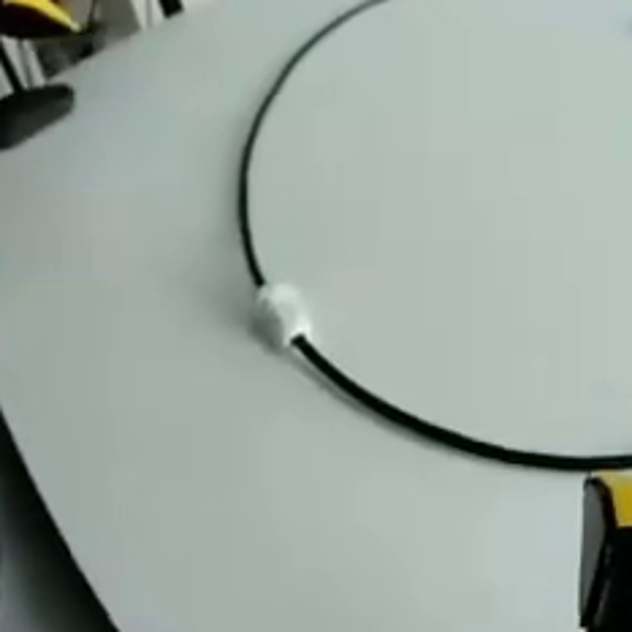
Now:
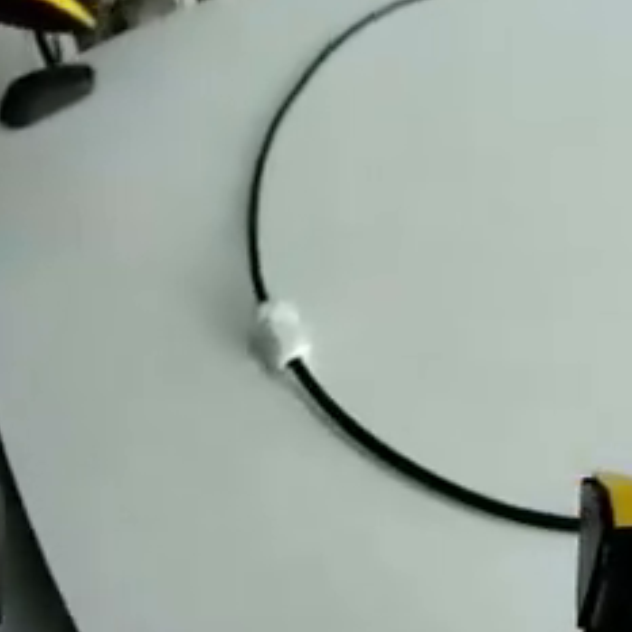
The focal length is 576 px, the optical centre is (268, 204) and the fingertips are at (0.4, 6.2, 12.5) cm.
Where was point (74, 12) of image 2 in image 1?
[63, 19]
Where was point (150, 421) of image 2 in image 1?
[161, 409]
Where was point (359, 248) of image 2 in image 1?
[347, 231]
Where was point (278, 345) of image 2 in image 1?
[280, 325]
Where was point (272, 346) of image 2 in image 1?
[275, 326]
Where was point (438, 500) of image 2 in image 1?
[444, 456]
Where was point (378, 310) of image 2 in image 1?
[371, 286]
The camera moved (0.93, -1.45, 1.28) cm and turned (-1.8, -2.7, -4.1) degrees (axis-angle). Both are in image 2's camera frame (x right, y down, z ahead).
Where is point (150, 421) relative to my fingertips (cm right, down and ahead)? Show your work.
Match in image 1: (161, 409)
Lens distortion: too large to triangulate
Depth ~ 24.9 cm
Right of the camera ~ -5.5 cm
Down from the camera ~ 10.0 cm
From the fingertips = (right, down, depth) - fingertips = (-5.5, 10.0, 24.9) - (0.4, 6.2, 12.5) = (-5.9, 3.8, 12.4) cm
Between the fingers? no
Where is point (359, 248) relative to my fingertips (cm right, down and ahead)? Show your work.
Match in image 1: (347, 231)
Lens distortion: small
Without the rotation = (347, 231) rotated by (1.8, 2.7, 4.1) degrees = (373, 220)
Parallax in y = 220 - 248 = -28 px
Pixels from centre = 220 - 204 = 16 px
Depth = (focal length * move down - pixels from centre * move ahead) / parallax = (576 * (-1.45) - 16 * 1.28) / (-28) = (-835.2 - 20.48) / (-28) = -855.68 / (-28) = 30.6 cm
Right of the camera = (x - centre x) * depth / focal length = (359 - 268) * 30.6 / 576 = 4.8 cm
Down from the camera = (y - centre y) * depth / focal length = (248 - 204) * 30.6 / 576 = 2.3 cm
From the fingertips = (right, down, depth) - fingertips = (4.8, 2.3, 30.6) - (0.4, 6.2, 12.5) = (4.4, -3.9, 18.1) cm
Between the fingers? no
